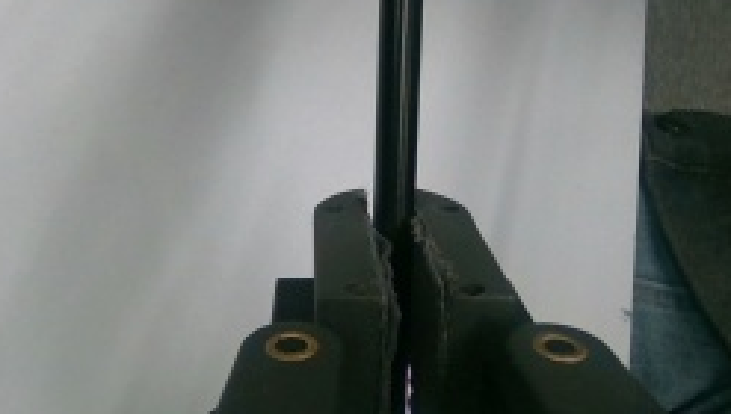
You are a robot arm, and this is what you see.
<question>Please tell me whether the rod @ (401, 28) or the spot at (318, 347) is farther from the camera.</question>
<answer>The rod @ (401, 28)</answer>
<question>What's the range from the camera to the spot at (255, 362) (millimeters)? A rough figure will do.</question>
<answer>Roughly 70 mm</answer>
<question>is the spot at (599, 22) nearer to camera compared to the spot at (116, 75)
Answer yes or no.</question>
<answer>No</answer>
<question>Let me know whether the spot at (442, 317) is farther from the camera than 50 mm. Answer yes or no.</question>
<answer>Yes</answer>
<question>Please tell me the depth of the spot at (69, 314) as seen from the camera. Measure in millimeters. A rough figure will do.</question>
<answer>Roughly 164 mm</answer>
<question>Depth to the spot at (403, 178), please. Measure in millimeters. A rough figure will do.</question>
<answer>Roughly 101 mm</answer>
<question>Work out how far the rod @ (401, 28) is from the spot at (403, 178). Measure in millimeters. A rough figure will do.</question>
<answer>Roughly 23 mm</answer>
